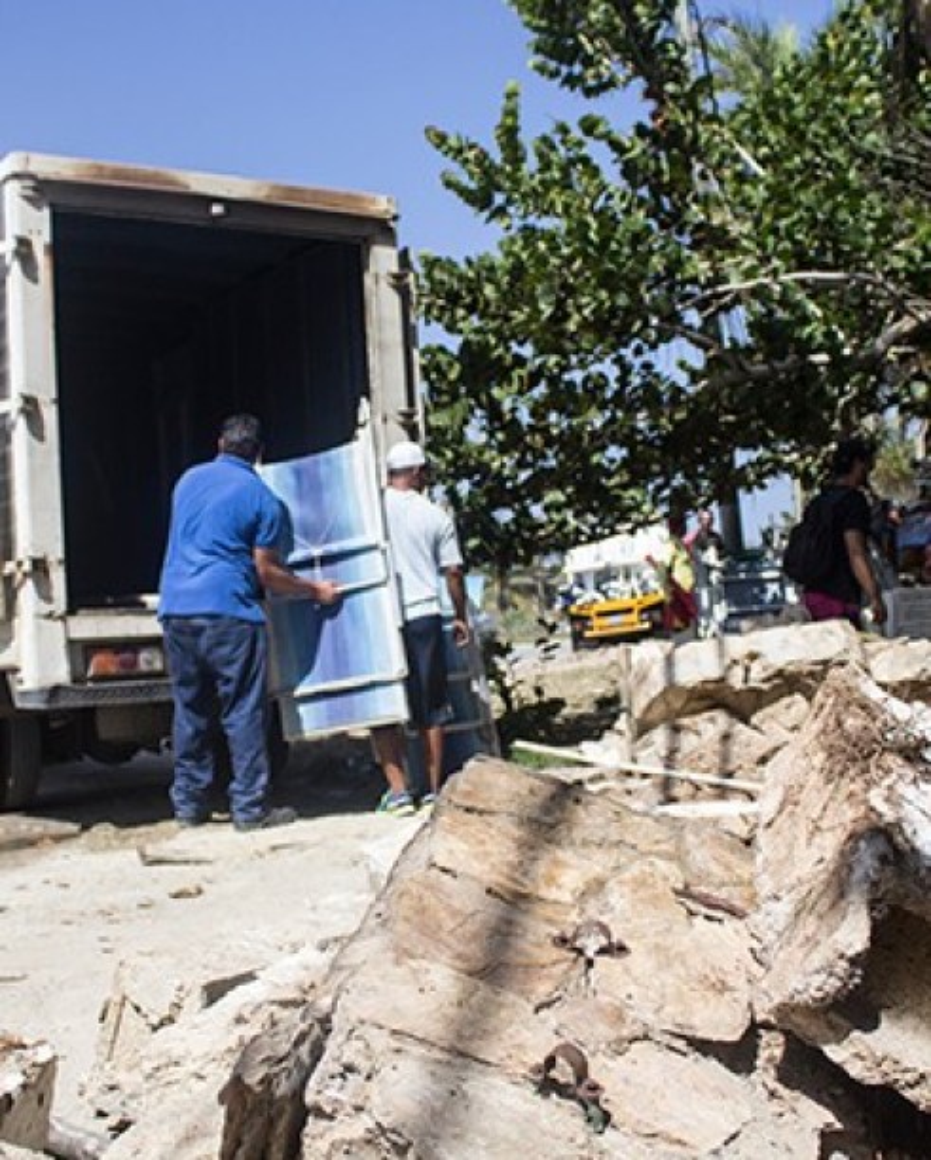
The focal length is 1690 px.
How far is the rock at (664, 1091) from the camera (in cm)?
301.0
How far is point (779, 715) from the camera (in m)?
6.996
